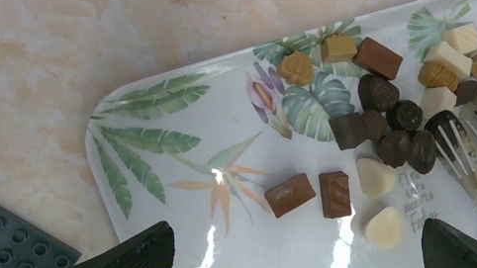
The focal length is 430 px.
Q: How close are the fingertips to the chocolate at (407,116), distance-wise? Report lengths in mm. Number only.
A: 228
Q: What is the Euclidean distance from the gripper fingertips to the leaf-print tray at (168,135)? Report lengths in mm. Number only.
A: 196
